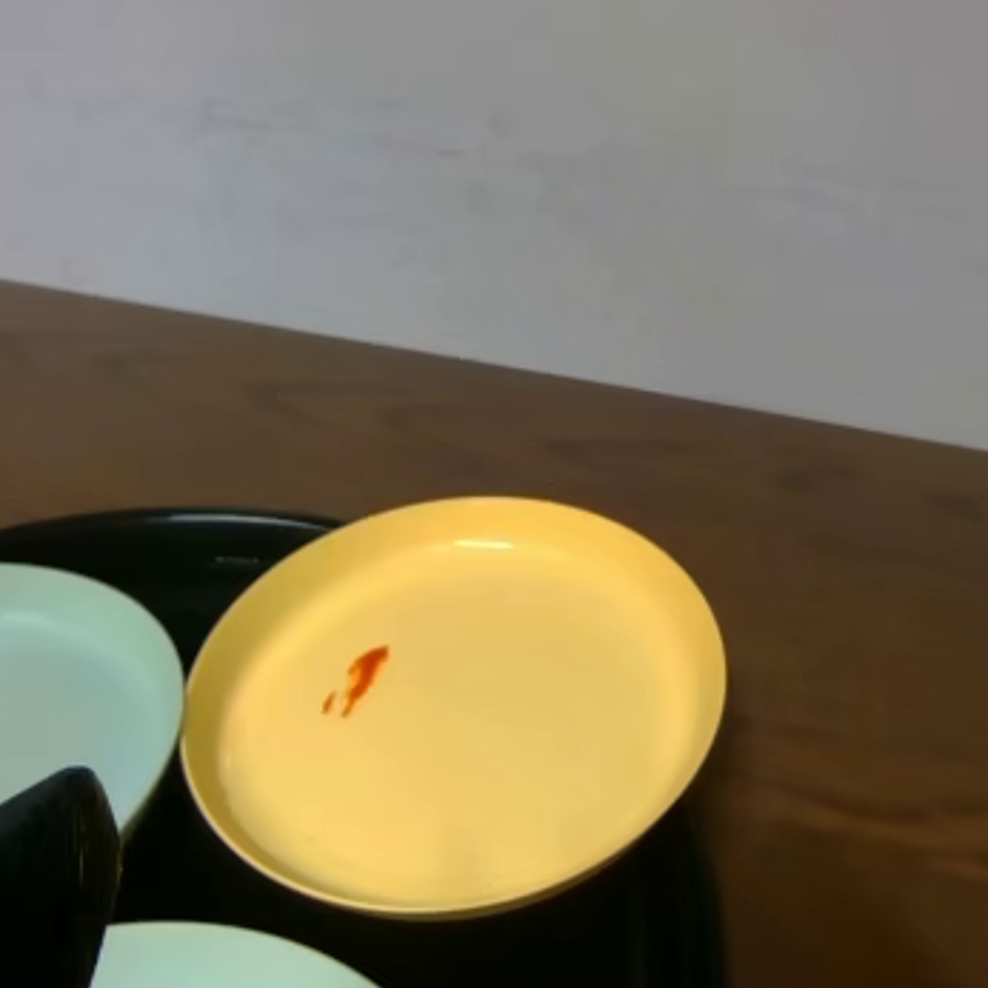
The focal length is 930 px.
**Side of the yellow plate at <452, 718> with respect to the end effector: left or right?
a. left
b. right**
a.

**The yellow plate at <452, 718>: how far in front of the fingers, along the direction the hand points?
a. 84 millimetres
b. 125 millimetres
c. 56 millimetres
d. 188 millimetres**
d.

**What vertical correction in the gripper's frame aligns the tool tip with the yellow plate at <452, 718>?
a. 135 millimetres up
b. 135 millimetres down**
b.

